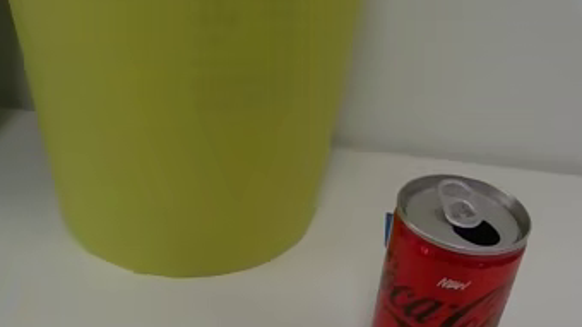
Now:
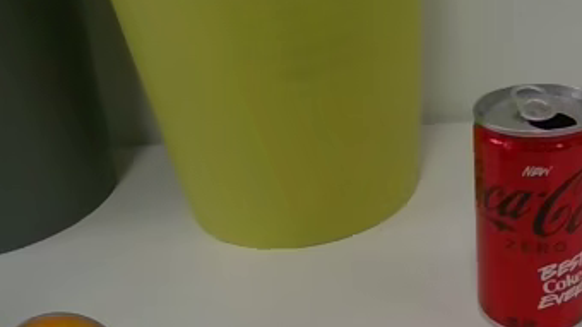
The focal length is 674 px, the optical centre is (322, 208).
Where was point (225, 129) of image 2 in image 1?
[115, 144]
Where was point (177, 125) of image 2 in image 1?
[59, 125]
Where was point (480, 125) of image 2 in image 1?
[400, 219]
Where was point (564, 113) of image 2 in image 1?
[488, 222]
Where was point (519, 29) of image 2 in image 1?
[440, 70]
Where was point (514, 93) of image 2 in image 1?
[440, 186]
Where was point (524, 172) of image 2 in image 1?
[440, 282]
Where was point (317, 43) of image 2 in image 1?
[237, 75]
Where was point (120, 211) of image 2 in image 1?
out of view
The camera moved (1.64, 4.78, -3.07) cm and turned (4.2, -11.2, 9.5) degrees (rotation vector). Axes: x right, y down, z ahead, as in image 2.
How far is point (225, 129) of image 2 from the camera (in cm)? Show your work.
Match in image 1: (115, 144)
Lens distortion: small
With the camera's turn undone = (115, 144) rotated by (-4.2, 11.2, -9.5) degrees = (249, 218)
Shift in y = 218 − 129 = 89 px
Pixels from centre = 218 − 208 = 10 px
Depth = (focal length × move down − pixels from centre × move ahead) ÷ shift = (674 × 4.78 − 10 × (-3.07)) ÷ 89 = (3221.72 − (-30.7)) ÷ 89 = 3252.42 ÷ 89 = 36.5 cm
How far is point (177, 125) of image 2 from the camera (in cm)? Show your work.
Match in image 1: (59, 125)
Lens distortion: small
With the camera's turn undone = (59, 125) rotated by (-4.2, 11.2, -9.5) degrees = (197, 209)
Shift in y = 209 − 125 = 84 px
Pixels from centre = 209 − 208 = 1 px
Depth = (focal length × move down − pixels from centre × move ahead) ÷ shift = (674 × 4.78 − 1 × (-3.07)) ÷ 84 = (3221.72 − (-3.07)) ÷ 84 = 3224.79 ÷ 84 = 38.4 cm
